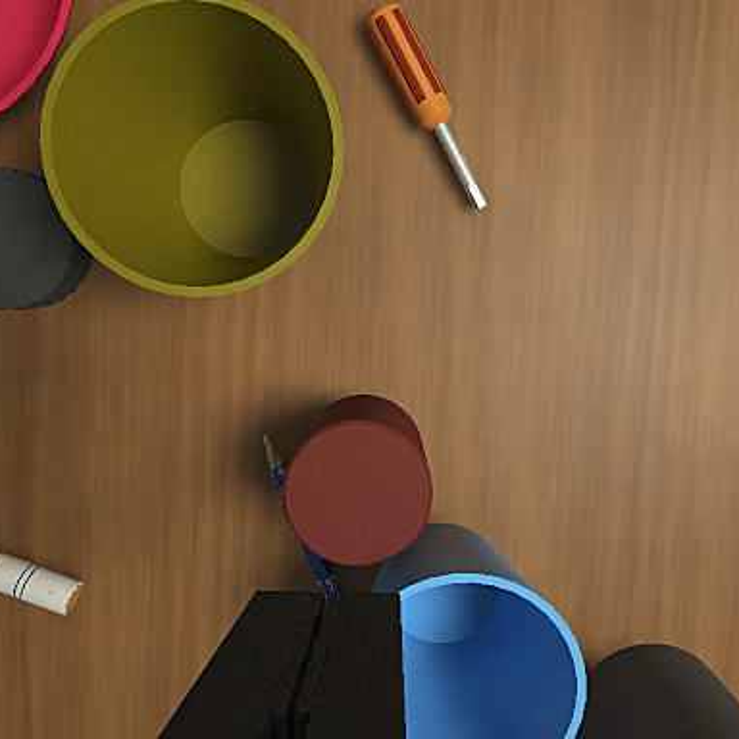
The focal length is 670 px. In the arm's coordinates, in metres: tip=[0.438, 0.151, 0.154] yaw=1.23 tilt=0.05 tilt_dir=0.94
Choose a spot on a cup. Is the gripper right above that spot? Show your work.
Cup: pixel (480, 643)
Spot straight below the gripper: (356, 468)
Gap right in the image ≈ 0.051 m
Gap up in the image ≈ -0.090 m
Image right, in the arm's axes = (cos(yaw), sin(yaw)) = (cos(1.23), sin(1.23)) = (0.334, 0.942)
Image up, in the arm's axes = (-sin(yaw), cos(yaw)) = (-0.942, 0.334)
Move = gap right × image right + gap up × image up = 0.051 × (0.334, 0.942) + (-0.090) × (-0.942, 0.334) = (0.102, 0.018) m
New position = tip + move = (0.438, 0.151) + (0.102, 0.018) = (0.540, 0.169) m
Length of the move = √(0.102² + 0.018²) = 0.104 m
Lined up (within 0.02 m)? 0.104 ≥ 0.02, so no
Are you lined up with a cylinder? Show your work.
Cylinder: pixel (358, 482)
Spot straight below the gripper: (356, 468)
Gap right in the image ≈ 0.001 m
Gap up in the image ≈ -0.005 m
Image right, in the arm's axes = (cos(yaw), sin(yaw)) = (cos(1.23), sin(1.23)) = (0.334, 0.942)
Image up, in the arm's axes = (-sin(yaw), cos(yaw)) = (-0.942, 0.334)
Move = gap right × image right + gap up × image up = 0.001 × (0.334, 0.942) + (-0.005) × (-0.942, 0.334) = (0.005, -0.001) m
New position = tip + move = (0.438, 0.151) + (0.005, -0.001) = (0.443, 0.150) m
Length of the move = √(0.005² + (-0.001)²) = 0.005 m
Lined up (within 0.02 m)? 0.005 < 0.02, so yes
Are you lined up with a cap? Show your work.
Cap: pixel (4, 241)
Spot straight below the gripper: (356, 468)
Gap right in the image ≈ -0.136 m
Gap up in the image ≈ 0.077 m
Image right, in the arm's axes = (cos(yaw), sin(yaw)) = (cos(1.23), sin(1.23)) = (0.334, 0.942)
Image up, in the arm's axes = (-sin(yaw), cos(yaw)) = (-0.942, 0.334)
Move = gap right × image right + gap up × image up = -0.136 × (0.334, 0.942) + 0.077 × (-0.942, 0.334) = (-0.118, -0.102) m
New position = tip + move = (0.438, 0.151) + (-0.118, -0.102) = (0.320, 0.049) m
Length of the move = √((-0.118)² + (-0.102)²) = 0.156 m
Lined up (within 0.02 m)? 0.156 ≥ 0.02, so no
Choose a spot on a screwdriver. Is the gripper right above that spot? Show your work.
Screwdriver: pixel (418, 87)
Spot straight below the gripper: (356, 468)
Gap right in the image ≈ 0.021 m
Gap up in the image ≈ 0.138 m
Image right, in the arm's axes = (cos(yaw), sin(yaw)) = (cos(1.23), sin(1.23)) = (0.334, 0.942)
Image up, in the arm's axes = (-sin(yaw), cos(yaw)) = (-0.942, 0.334)
Move = gap right × image right + gap up × image up = 0.021 × (0.334, 0.942) + 0.138 × (-0.942, 0.334) = (-0.123, 0.066) m
New position = tip + move = (0.438, 0.151) + (-0.123, 0.066) = (0.315, 0.217) m
Length of the move = √((-0.123)² + 0.066²) = 0.140 m
Lined up (within 0.02 m)? 0.140 ≥ 0.02, so no
